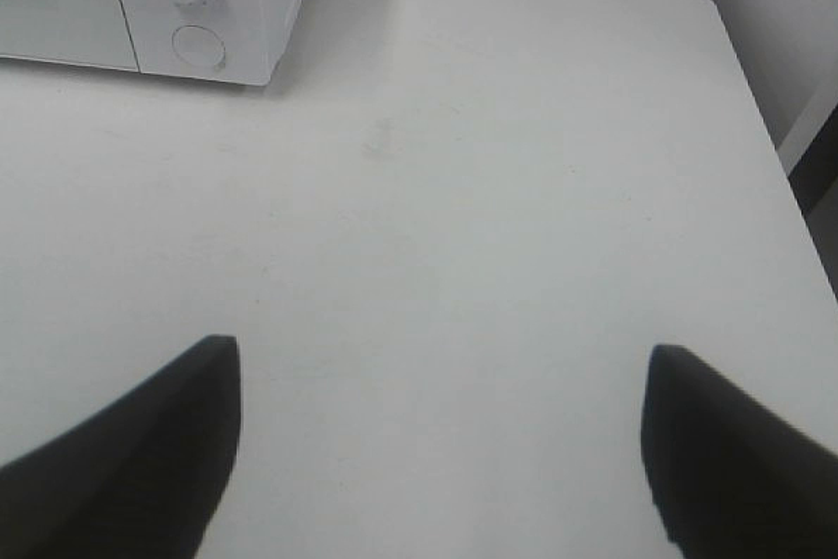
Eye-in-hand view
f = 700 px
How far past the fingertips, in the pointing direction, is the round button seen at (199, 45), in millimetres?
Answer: Around 395 millimetres
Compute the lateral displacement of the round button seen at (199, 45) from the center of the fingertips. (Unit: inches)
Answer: 6.5 inches left
